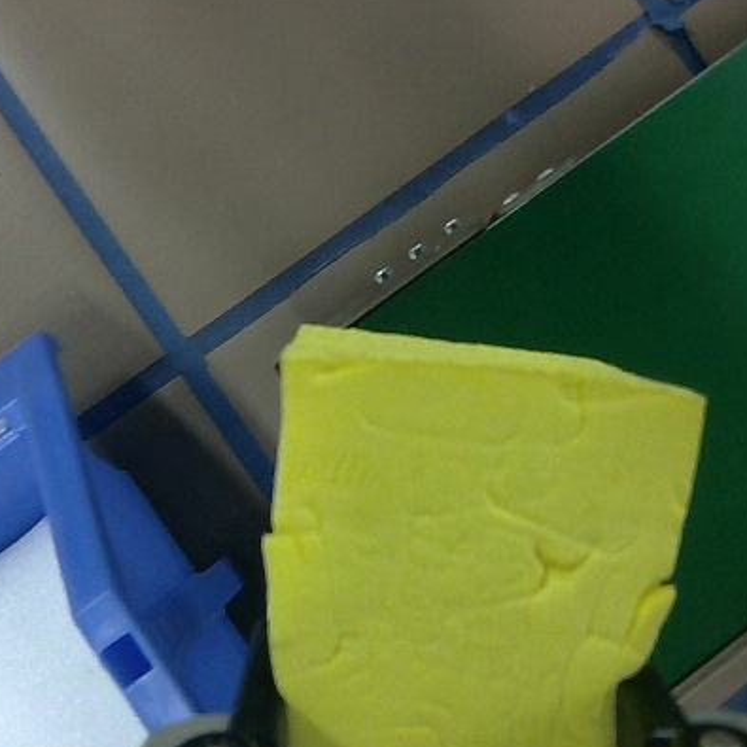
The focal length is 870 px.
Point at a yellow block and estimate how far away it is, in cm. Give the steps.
Position in the image: (471, 541)
Edge pixels: (266, 553), (671, 591)
Apparent span = √((671 - 266)² + (591 - 553)²) = 407 px
True span ≈ 5.5 cm
Depth = focal length × true span / apparent span = 870 × 5.5 / 407 = 11.8 cm
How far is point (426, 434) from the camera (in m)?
0.116
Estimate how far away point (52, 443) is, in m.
0.255
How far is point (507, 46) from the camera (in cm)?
36.4
